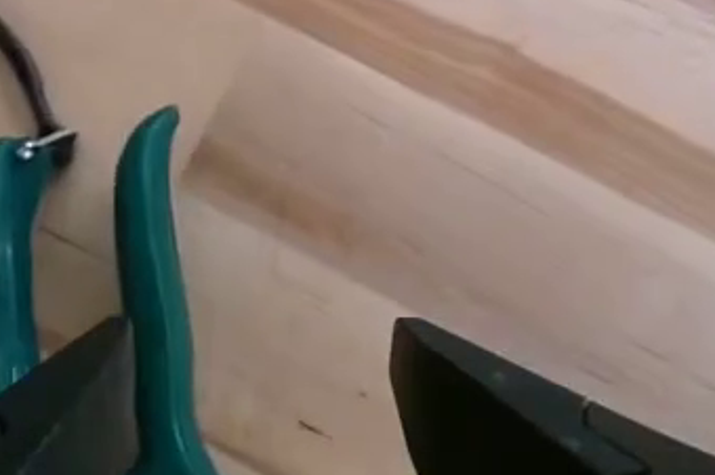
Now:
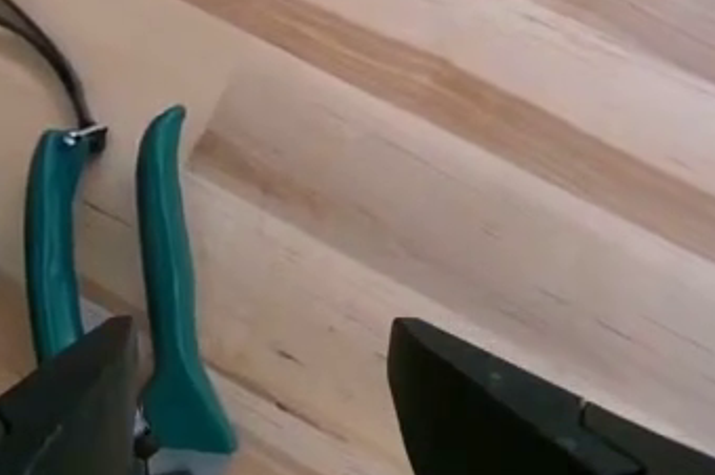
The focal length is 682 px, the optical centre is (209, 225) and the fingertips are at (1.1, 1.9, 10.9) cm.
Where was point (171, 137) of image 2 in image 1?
[160, 144]
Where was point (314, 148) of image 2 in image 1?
[344, 160]
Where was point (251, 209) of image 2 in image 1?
[262, 240]
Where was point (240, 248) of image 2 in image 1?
[248, 292]
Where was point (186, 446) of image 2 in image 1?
out of view
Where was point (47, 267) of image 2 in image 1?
out of view
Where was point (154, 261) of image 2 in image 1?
[139, 303]
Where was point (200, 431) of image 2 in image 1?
out of view
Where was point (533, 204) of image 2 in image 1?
[623, 233]
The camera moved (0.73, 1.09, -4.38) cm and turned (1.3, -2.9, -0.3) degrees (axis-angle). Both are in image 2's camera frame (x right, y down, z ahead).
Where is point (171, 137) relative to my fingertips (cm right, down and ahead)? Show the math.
Match in image 1: (160, 144)
Lens distortion: small
Corrected for the turn = (160, 144) rotated by (-1.3, 2.9, 0.3) degrees = (195, 160)
Disparity in x = 195 - 171 = 24 px
Pixels from centre = 195 - 209 = -14 px
Depth = (focal length * move right - pixels from centre * move ahead) / disparity = (682 * 0.73 - (-14) * (-4.38)) / 24 = (497.86 - 61.32) / 24 = 436.54 / 24 = 18.2 cm
Right of the camera = (x - centre x) * depth / focal length = (171 - 209) * 18.2 / 682 = -1.0 cm
Down from the camera = (y - centre y) * depth / focal length = (137 - 225) * 18.2 / 682 = -2.3 cm
From the fingertips = (right, down, depth) - fingertips = (-1.0, -2.3, 18.2) - (1.1, 1.9, 10.9) = (-2.1, -4.2, 7.3) cm
Would closing now pinch that exact spot? no
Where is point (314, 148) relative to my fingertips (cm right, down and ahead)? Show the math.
Match in image 1: (344, 160)
Lens distortion: small
Corrected for the turn = (344, 160) rotated by (-1.3, 2.9, 0.3) degrees = (380, 176)
Disparity in x = 380 - 314 = 66 px
Pixels from centre = 380 - 209 = 171 px
Depth = (focal length * move right - pixels from centre * move ahead) / disparity = (682 * 0.73 - 171 * (-4.38)) / 66 = (497.86 - (-748.98)) / 66 = 1246.84 / 66 = 18.9 cm
Right of the camera = (x - centre x) * depth / focal length = (314 - 209) * 18.9 / 682 = 2.9 cm
Down from the camera = (y - centre y) * depth / focal length = (148 - 225) * 18.9 / 682 = -2.1 cm
From the fingertips = (right, down, depth) - fingertips = (2.9, -2.1, 18.9) - (1.1, 1.9, 10.9) = (1.8, -4.0, 8.0) cm
Would closing now pinch that exact spot? no
